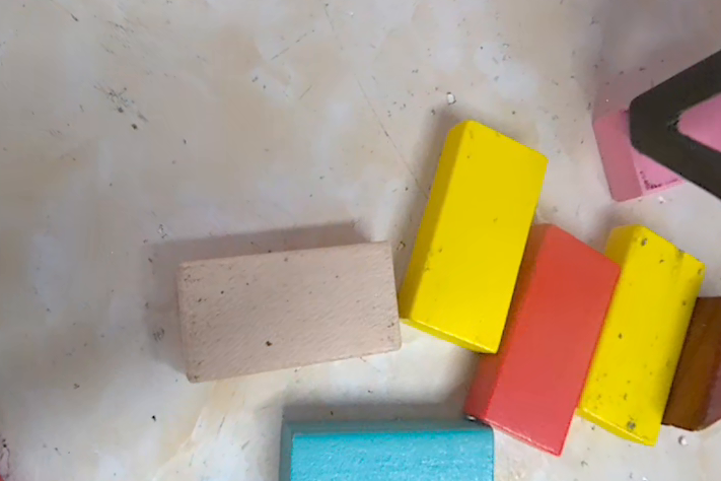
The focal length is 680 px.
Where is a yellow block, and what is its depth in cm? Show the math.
Position in the image: (476, 224)
Endpoints: (443, 339), (504, 135)
Size in the image = √((504 - 443)² + (339 - 135)²) = 213 px
Physical size ≈ 6.1 cm
Distance = focal length × physical size / size in the image = 680 × 6.1 / 213 = 19.5 cm
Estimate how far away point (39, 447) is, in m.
0.174
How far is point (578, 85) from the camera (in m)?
0.238
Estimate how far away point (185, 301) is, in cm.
17.5
